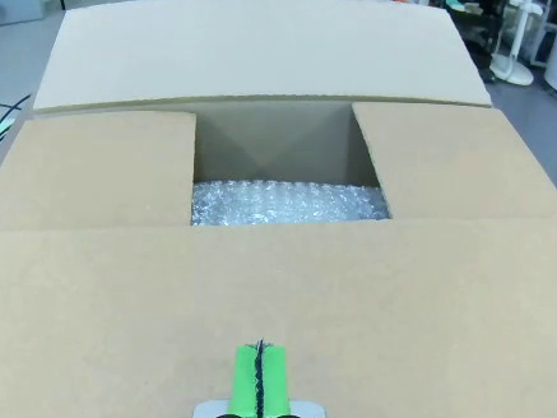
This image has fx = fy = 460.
Work out how far point [383, 142] is from the camera's viewpoint. -> 11.1 in
Work out how far point [251, 80] is from the camera's viewpoint. -> 12.5 in
Work out how far point [487, 125] is from the camera's viewpoint. -> 12.1 in
Work out how far point [555, 52] is from the camera's viewpoint. -> 101.1 in
Work out how far point [54, 360] is from the camera's viewpoint. -> 6.3 in
Work out how far point [3, 46] is from the camera's viewpoint. -> 109.8 in
What's the distance from my viewpoint to point [35, 172]? -> 9.8 in
Calculate the distance from point [3, 46] to point [54, 360]. -> 136.5 in
